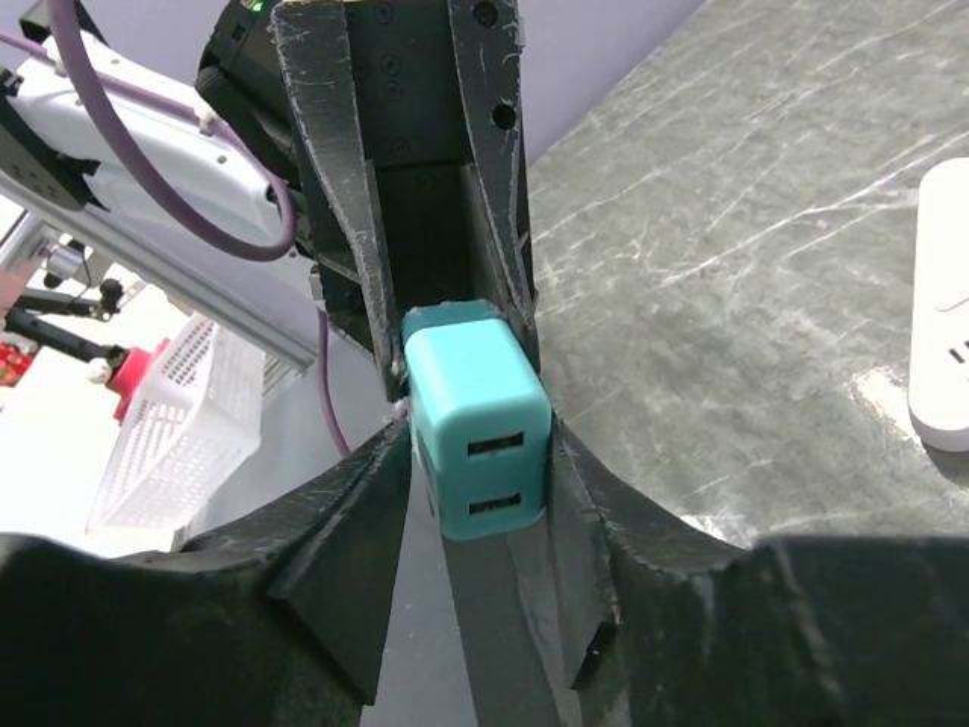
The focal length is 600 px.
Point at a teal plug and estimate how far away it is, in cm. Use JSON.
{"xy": [479, 400], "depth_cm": 11.9}
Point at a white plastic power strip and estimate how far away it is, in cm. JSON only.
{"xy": [940, 288], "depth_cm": 26.1}
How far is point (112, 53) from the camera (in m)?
0.351
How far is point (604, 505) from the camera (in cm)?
9.2
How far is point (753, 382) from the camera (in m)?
0.347
